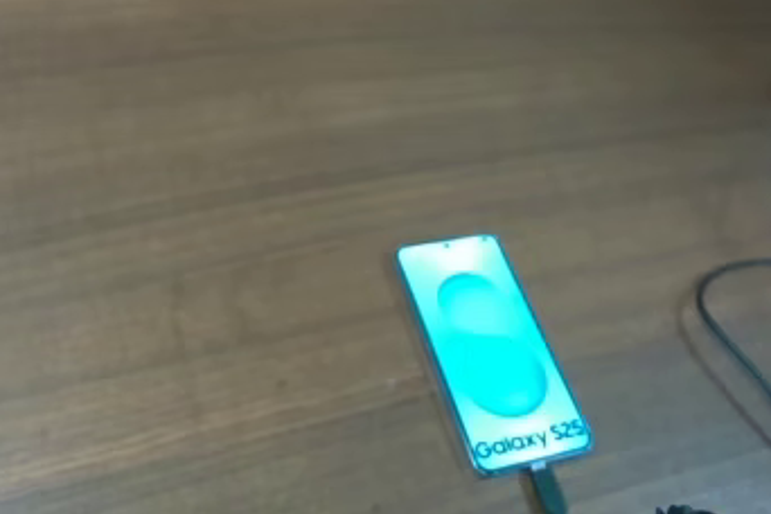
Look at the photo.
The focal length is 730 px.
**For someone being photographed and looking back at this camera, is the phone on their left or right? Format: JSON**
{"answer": "left"}

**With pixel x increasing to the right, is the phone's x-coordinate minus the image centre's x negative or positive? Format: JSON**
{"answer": "positive"}

